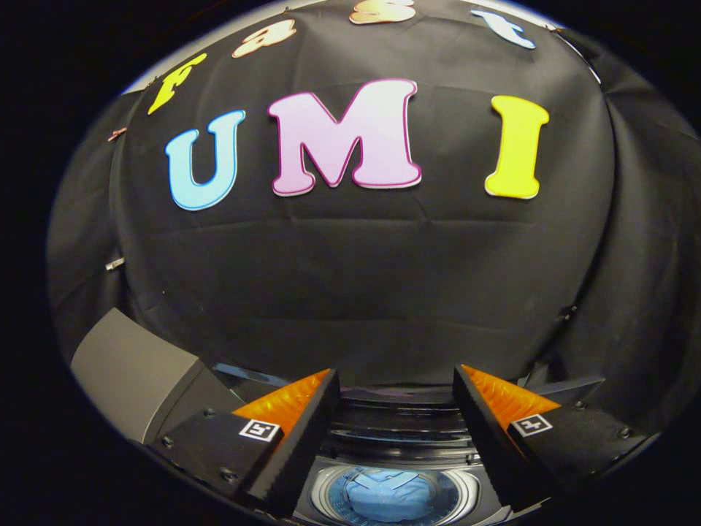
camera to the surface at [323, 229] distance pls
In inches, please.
23.6

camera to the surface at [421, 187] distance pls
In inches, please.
20.2

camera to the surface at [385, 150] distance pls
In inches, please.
19.5

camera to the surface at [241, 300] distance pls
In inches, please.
29.5

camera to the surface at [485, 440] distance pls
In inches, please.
2.4

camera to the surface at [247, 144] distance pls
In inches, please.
21.4

